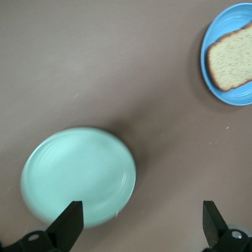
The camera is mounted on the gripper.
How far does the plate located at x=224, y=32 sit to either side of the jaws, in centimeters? Approximately 14.9cm to the right.
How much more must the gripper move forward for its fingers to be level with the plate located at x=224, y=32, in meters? Around 0.273m to go.
